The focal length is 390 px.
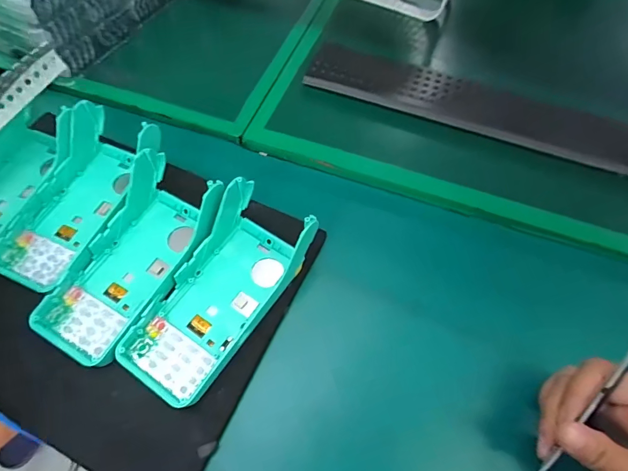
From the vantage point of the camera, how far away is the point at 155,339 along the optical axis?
30.1 cm

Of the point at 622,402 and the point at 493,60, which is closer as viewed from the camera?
the point at 622,402

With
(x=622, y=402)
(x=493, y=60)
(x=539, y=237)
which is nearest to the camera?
(x=622, y=402)

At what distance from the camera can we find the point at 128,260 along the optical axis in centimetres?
34.0

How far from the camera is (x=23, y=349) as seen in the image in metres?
0.30

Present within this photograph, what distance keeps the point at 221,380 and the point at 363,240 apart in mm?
182

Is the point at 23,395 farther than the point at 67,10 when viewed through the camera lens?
No

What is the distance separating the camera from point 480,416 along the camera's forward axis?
1.087 ft

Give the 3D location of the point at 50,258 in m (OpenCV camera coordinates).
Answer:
(-0.231, 0.020, 0.335)

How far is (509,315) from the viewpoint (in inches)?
14.29

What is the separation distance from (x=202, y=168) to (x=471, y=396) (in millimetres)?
346

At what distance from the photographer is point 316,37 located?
0.52 metres

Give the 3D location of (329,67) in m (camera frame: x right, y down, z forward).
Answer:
(0.017, -0.196, 0.458)

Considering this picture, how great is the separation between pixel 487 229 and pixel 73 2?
1.639 feet

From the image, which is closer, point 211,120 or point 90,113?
point 90,113

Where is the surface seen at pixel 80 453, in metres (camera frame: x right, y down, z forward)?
(-0.165, 0.154, 0.272)

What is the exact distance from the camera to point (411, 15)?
1.877 feet

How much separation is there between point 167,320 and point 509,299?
0.30m

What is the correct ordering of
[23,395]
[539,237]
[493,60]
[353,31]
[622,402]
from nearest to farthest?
[622,402] < [23,395] < [539,237] < [353,31] < [493,60]

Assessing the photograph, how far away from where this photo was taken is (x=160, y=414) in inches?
11.34

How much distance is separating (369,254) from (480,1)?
1.07 meters

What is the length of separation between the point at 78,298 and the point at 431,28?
58.3cm

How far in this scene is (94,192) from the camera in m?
0.37
